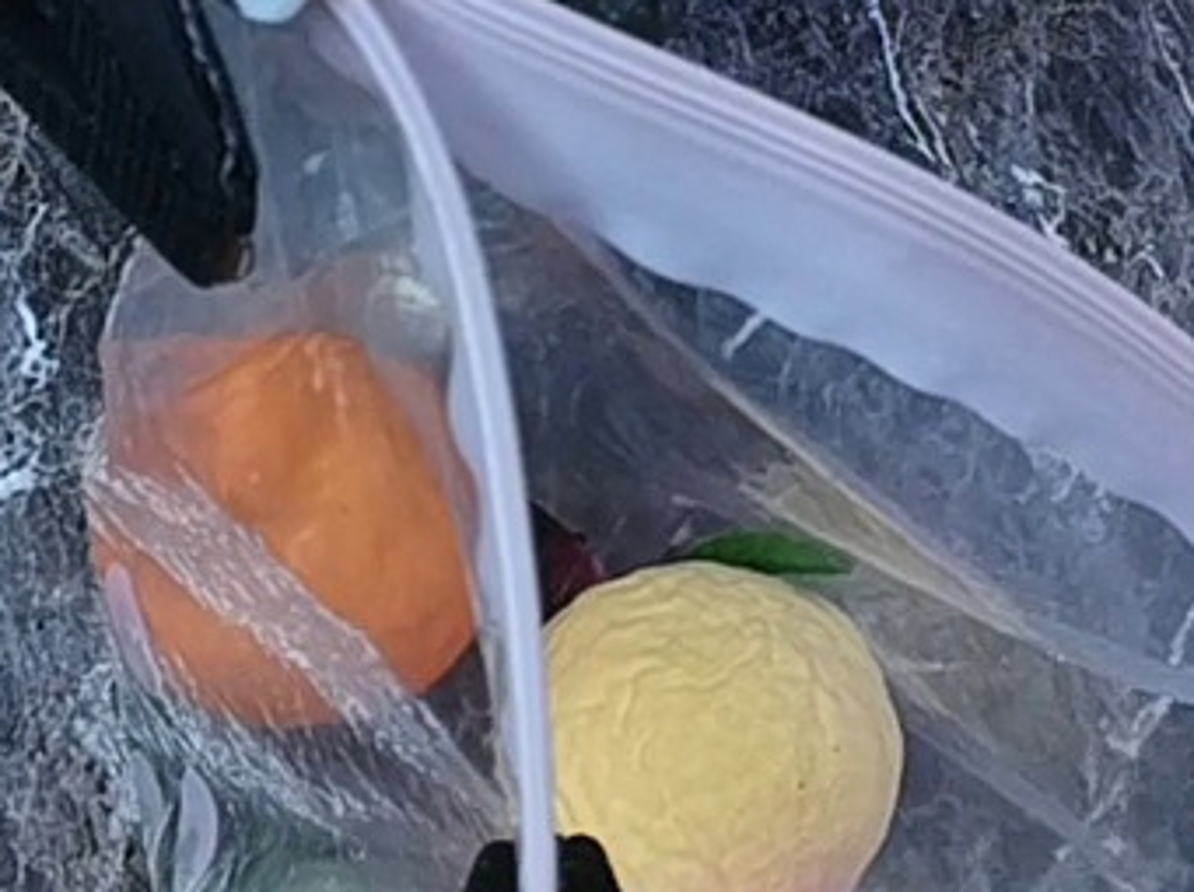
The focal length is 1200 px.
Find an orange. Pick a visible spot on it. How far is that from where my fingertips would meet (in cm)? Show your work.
Where the fingertips would meet: pixel (542, 886), depth ≈ 9.4 cm
Orange: pixel (316, 442), depth ≈ 20.5 cm
Forward = object depth − fingertip depth = 20.5 − 9.4 = 11.1 cm
Right of the fingertips ≈ -3.9 cm
Down from the fingertips ≈ -2.3 cm
Distance = √(forward² + right² + down²) = √(11.1² + (-3.9)² + (-2.3)²) = 12.0 cm
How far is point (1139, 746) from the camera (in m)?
0.399
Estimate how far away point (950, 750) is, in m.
0.385
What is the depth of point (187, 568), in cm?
20.8
